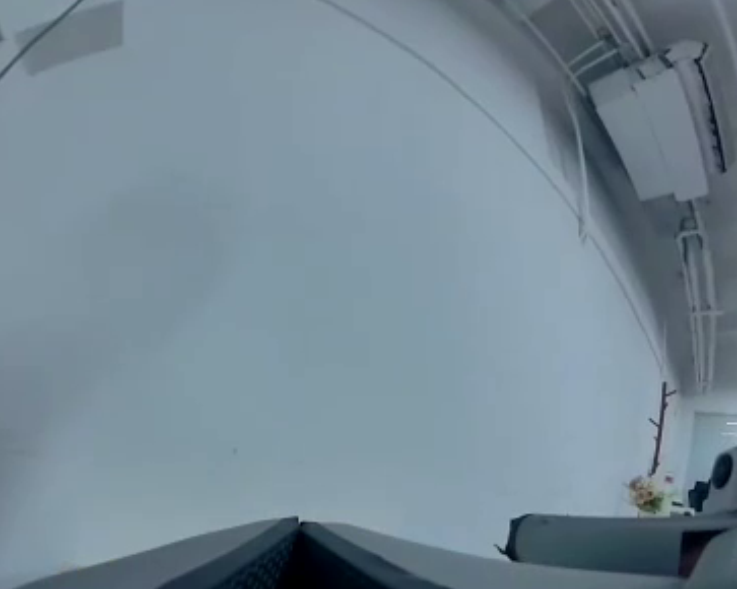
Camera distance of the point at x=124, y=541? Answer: 25.4 cm
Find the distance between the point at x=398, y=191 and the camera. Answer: 69.0 cm
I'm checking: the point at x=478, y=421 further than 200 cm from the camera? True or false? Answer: false
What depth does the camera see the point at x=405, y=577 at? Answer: 5.4 cm
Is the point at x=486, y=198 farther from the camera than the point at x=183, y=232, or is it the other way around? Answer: the point at x=486, y=198
